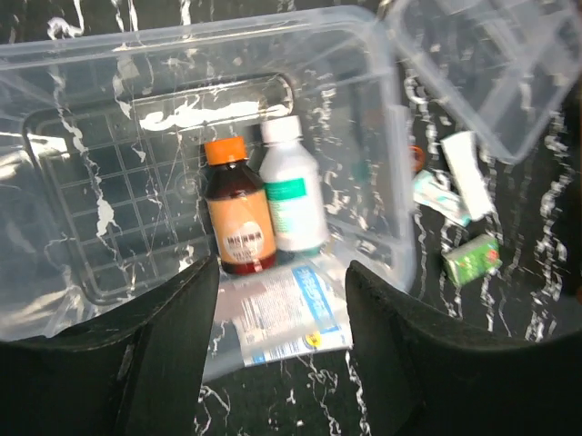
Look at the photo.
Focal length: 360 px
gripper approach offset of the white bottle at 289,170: 4.4 in
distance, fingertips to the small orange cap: 4.9 in
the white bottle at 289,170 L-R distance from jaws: Right by 0.2 in
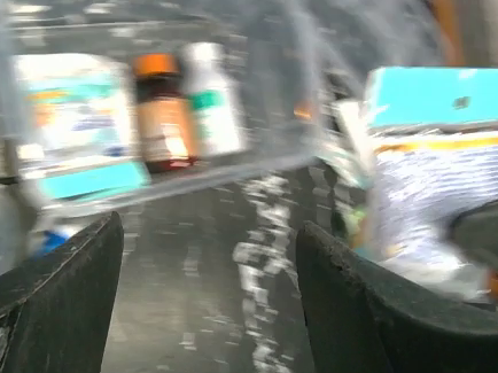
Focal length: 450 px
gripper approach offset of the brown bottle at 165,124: 7.2 in
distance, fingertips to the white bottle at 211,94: 9.9 in
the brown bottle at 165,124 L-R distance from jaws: Left by 1.5 in
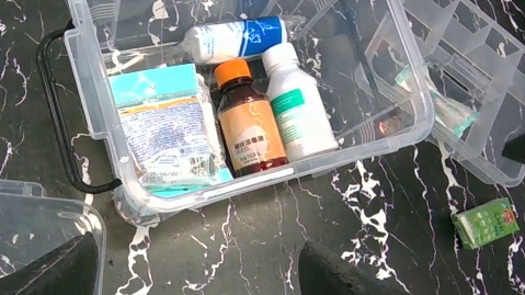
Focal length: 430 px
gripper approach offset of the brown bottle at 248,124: 7.0 in
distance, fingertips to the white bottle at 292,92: 9.4 in
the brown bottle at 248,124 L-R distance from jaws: Right by 1.5 in
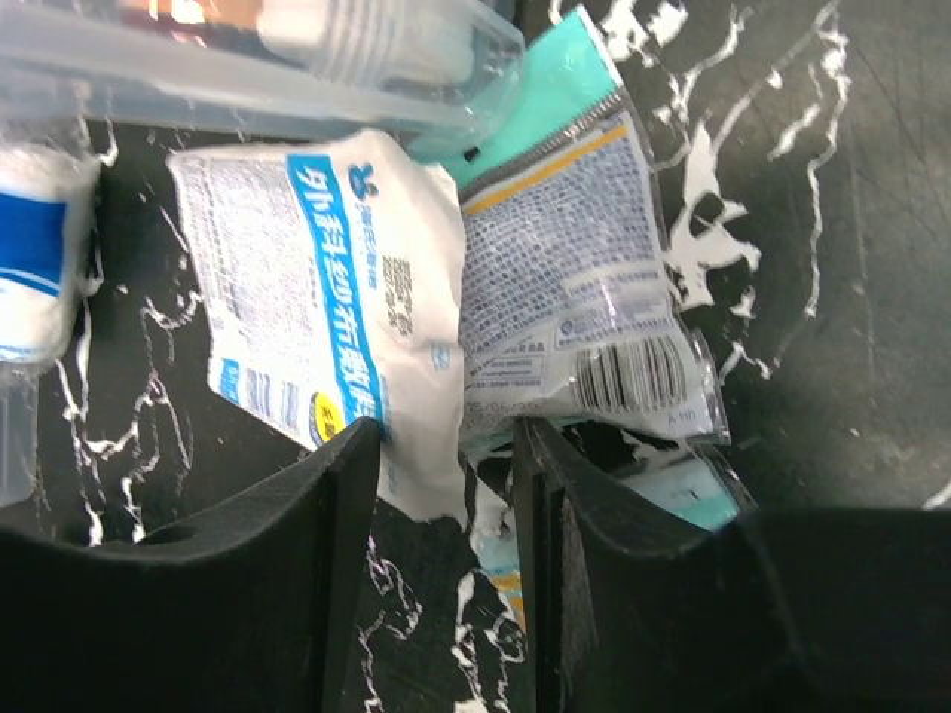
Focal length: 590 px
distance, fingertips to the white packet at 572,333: 1.7 in
